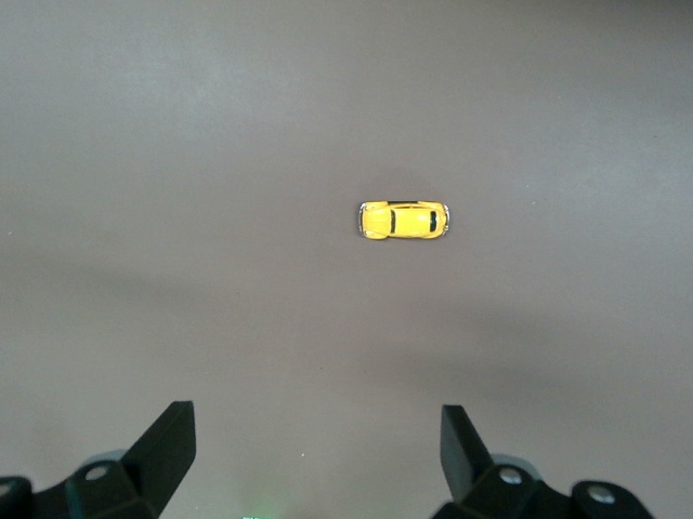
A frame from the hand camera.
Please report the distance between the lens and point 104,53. 51.7 centimetres
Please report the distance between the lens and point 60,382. 60.4 centimetres
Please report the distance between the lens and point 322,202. 54.6 centimetres
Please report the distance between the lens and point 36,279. 57.5 centimetres
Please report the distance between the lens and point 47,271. 57.2 centimetres
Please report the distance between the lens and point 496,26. 49.9 centimetres
